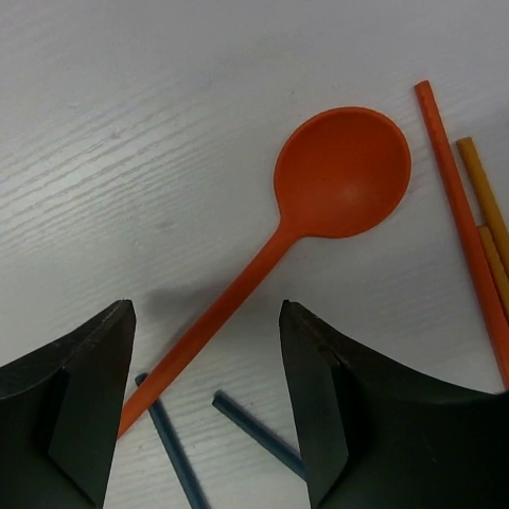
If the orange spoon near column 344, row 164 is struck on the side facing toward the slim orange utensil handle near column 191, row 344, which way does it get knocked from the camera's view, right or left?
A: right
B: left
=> A
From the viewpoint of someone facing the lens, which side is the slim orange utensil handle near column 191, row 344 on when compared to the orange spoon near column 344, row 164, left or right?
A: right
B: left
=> A
